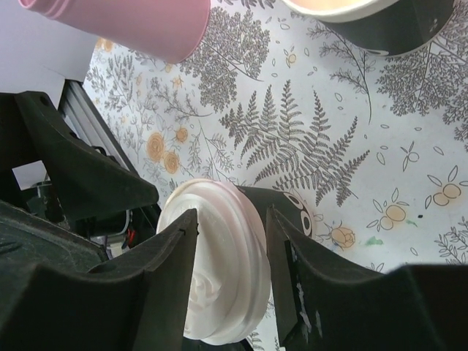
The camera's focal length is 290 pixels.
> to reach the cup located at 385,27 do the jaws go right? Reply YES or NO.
YES
